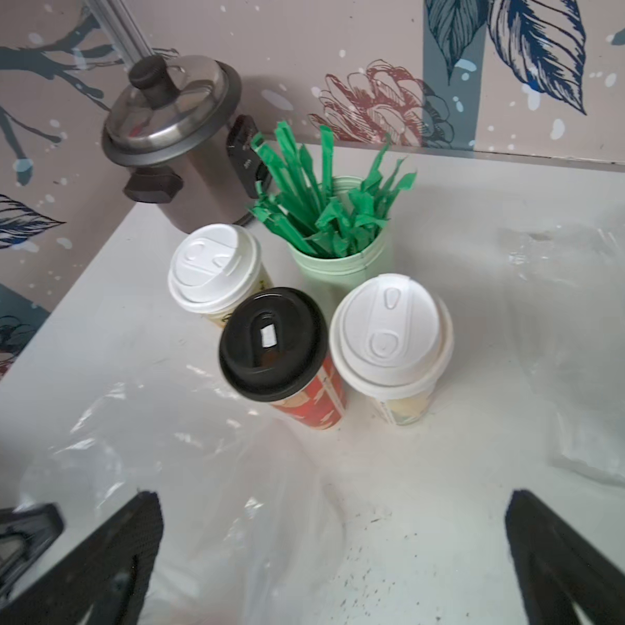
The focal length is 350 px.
Q: narrower than 8 inches, the black lid at <279, 320>? (yes/no)
A: yes
Q: Checking: how far is the black lid at <279, 320> from my camera right now (inches)?
A: Looking through the camera, the black lid at <279, 320> is about 10.6 inches away.
